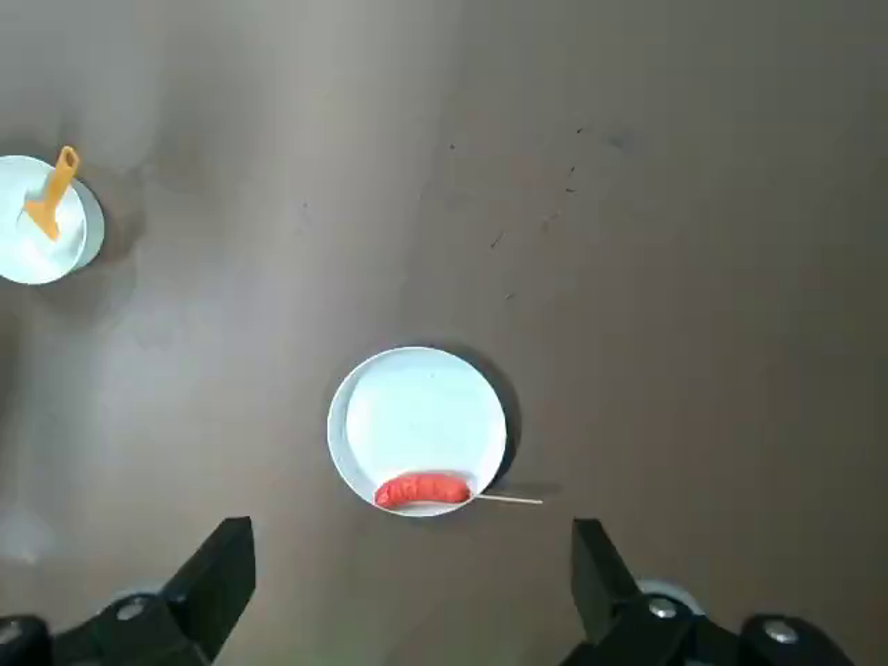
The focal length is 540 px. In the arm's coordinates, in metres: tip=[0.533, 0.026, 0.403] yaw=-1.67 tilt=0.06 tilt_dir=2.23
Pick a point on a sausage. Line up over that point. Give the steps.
Sausage: pixel (433, 486)
Going straight down, the gripper lands at: (455, 328)
Gap right in the picture ≈ -0.023 m
Gap up in the picture ≈ -0.160 m
Picture right, in the arm's axes = (cos(yaw), sin(yaw)) = (cos(-1.67), sin(-1.67)) = (-0.099, -0.995)
Picture up, in the arm's axes = (-sin(yaw), cos(yaw)) = (0.995, -0.099)
Move = gap right × picture right + gap up × picture up = -0.023 × (-0.099, -0.995) + (-0.160) × (0.995, -0.099) = (-0.157, 0.039) m
Goal = tip + move = (0.533, 0.026) + (-0.157, 0.039) = (0.376, 0.065) m
Distance to move = √((-0.157)² + 0.039²) = 0.162 m
Lined up to begin with (within 0.02 m)? 0.162 ≥ 0.02, so no
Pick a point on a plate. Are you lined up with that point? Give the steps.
Plate: pixel (414, 410)
Going straight down, the gripper lands at: (455, 328)
Gap right in the picture ≈ -0.044 m
Gap up in the picture ≈ -0.086 m
Picture right, in the arm's axes = (cos(yaw), sin(yaw)) = (cos(-1.67), sin(-1.67)) = (-0.099, -0.995)
Picture up, in the arm's axes = (-sin(yaw), cos(yaw)) = (0.995, -0.099)
Move = gap right × picture right + gap up × picture up = -0.044 × (-0.099, -0.995) + (-0.086) × (0.995, -0.099) = (-0.081, 0.052) m
Goal = tip + move = (0.533, 0.026) + (-0.081, 0.052) = (0.452, 0.078) m
Distance to move = √((-0.081)² + 0.052²) = 0.096 m
Lined up (within 0.02 m)? 0.096 ≥ 0.02, so no
